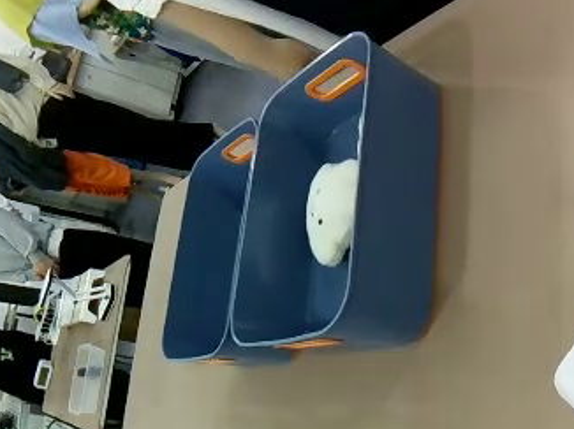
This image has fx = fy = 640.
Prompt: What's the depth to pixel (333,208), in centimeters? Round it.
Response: 60

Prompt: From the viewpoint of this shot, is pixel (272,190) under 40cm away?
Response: No.

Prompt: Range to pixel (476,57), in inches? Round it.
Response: 24

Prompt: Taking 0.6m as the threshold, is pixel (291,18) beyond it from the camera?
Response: Yes.

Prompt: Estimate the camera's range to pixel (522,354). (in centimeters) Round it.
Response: 45

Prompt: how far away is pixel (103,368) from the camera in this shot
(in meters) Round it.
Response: 2.00

